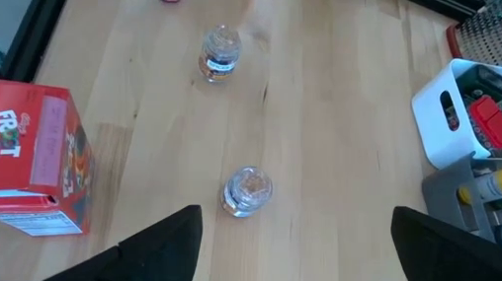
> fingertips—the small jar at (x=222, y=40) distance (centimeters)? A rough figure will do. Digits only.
27
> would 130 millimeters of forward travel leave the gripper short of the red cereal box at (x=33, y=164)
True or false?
False.
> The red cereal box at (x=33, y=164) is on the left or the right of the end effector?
left
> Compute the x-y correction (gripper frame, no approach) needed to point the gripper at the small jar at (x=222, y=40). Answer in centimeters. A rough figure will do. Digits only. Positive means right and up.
[-6, 6]
